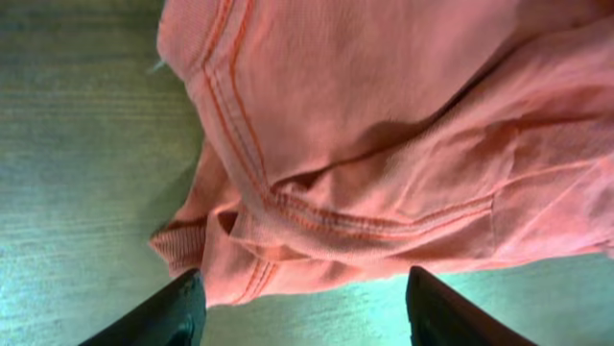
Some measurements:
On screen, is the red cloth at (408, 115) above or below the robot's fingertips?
In the image, the red cloth at (408, 115) is above the robot's fingertips.

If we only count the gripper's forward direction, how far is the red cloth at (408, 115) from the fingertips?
5.9 cm in the pointing direction.

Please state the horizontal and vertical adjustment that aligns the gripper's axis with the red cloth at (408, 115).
It's 4.3 cm right and 3.6 cm up in the gripper's frame.

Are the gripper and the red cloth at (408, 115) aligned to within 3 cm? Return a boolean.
False

